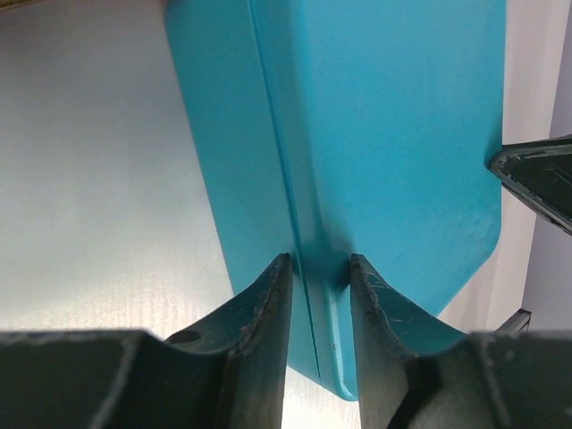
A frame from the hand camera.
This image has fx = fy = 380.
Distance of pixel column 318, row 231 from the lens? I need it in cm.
12.9 cm

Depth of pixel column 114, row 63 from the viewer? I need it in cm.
14.0 cm

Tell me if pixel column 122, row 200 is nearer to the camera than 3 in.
No

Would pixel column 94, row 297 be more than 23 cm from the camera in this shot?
No

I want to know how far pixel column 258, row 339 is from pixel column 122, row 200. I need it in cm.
10.0 cm

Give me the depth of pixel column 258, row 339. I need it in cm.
7.2 cm

